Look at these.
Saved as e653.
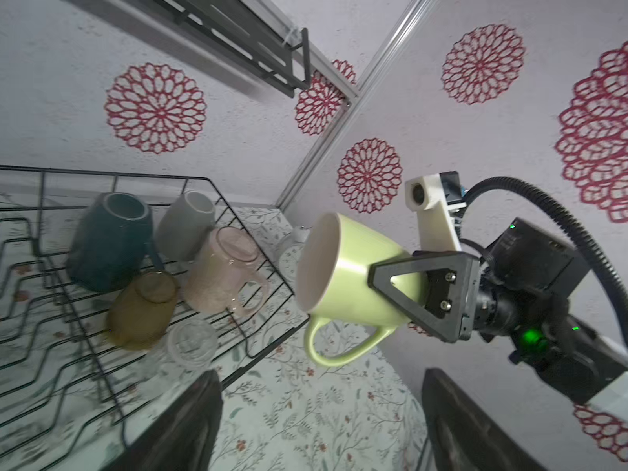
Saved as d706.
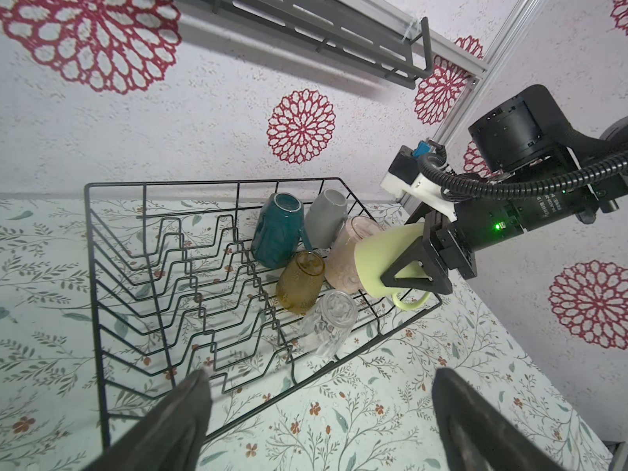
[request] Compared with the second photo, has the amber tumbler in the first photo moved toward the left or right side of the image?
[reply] left
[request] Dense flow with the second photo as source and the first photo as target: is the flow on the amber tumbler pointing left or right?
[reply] left
